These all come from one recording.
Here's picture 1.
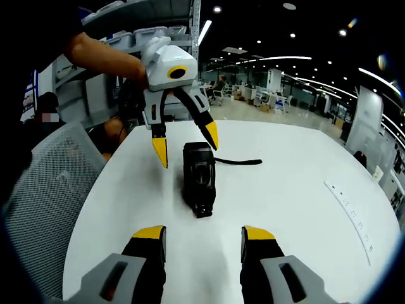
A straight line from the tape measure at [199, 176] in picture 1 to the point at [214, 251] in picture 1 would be 11 cm long.
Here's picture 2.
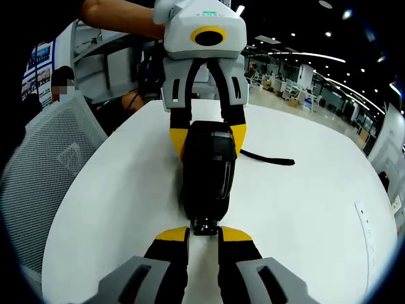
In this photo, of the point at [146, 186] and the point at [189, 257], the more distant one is the point at [146, 186].
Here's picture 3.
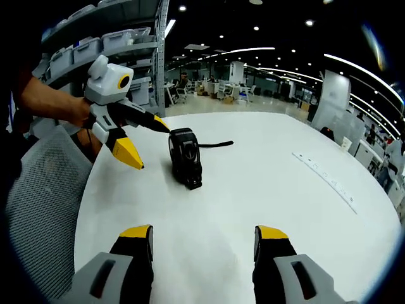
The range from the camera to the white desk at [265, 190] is 24 cm.
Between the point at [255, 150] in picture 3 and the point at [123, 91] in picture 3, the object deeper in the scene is the point at [255, 150] in picture 3.
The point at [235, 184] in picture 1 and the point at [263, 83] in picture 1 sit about 604 cm from each other.
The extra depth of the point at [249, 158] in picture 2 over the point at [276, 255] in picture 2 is 12 cm.
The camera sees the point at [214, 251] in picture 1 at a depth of 15 cm.
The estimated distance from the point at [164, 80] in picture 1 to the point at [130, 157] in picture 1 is 24 cm.
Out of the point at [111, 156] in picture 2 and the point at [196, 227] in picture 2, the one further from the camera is the point at [111, 156] in picture 2.
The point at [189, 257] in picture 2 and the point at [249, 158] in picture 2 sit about 18 cm from each other.
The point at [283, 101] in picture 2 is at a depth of 362 cm.
